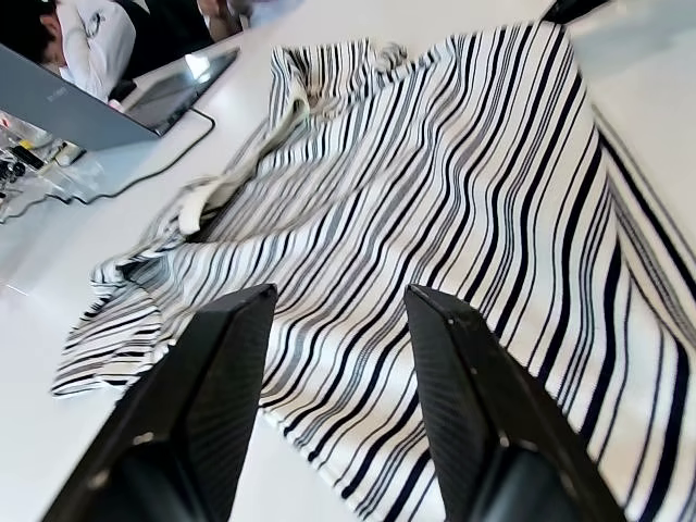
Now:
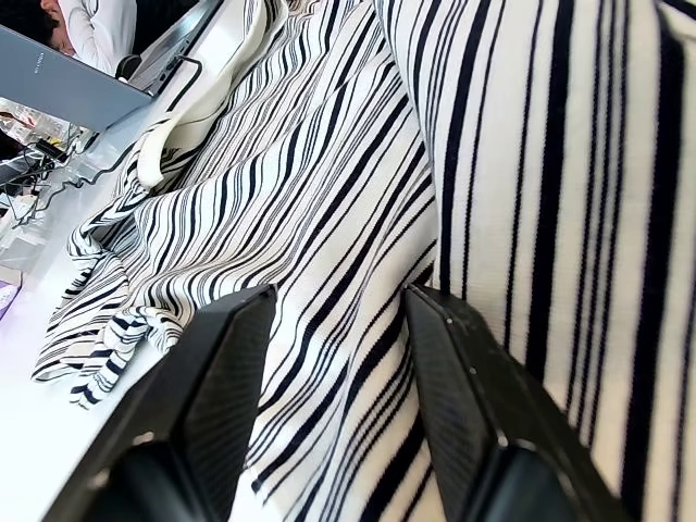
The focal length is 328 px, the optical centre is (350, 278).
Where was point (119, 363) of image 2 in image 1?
hidden
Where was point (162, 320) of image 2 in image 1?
hidden
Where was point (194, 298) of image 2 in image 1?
hidden
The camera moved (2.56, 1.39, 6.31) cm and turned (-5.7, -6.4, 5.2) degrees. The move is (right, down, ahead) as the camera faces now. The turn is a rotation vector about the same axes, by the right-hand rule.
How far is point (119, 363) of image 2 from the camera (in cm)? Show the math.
Same point in image 1: hidden, so can't triangulate
Estimated depth ≈ 20.6 cm
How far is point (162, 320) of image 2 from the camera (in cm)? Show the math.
Same point in image 1: hidden, so can't triangulate
Estimated depth ≈ 16.9 cm
